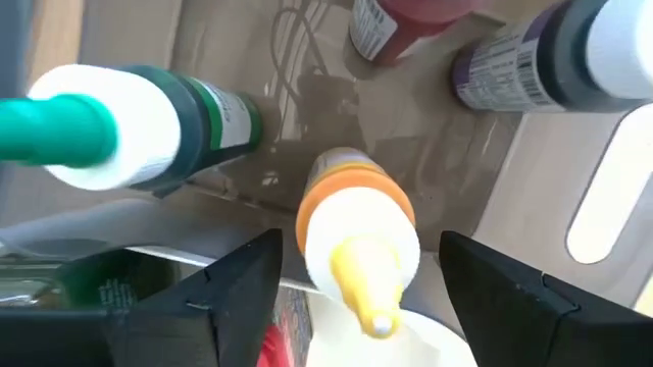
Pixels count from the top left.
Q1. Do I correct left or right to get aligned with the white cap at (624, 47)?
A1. right

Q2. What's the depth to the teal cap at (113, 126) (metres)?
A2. 0.067 meters

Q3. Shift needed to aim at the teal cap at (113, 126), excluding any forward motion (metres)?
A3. left 0.054 meters / up 0.044 meters

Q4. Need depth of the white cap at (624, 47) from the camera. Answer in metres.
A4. 0.072 meters

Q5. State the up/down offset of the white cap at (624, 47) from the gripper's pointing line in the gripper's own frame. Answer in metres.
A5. up 0.060 meters

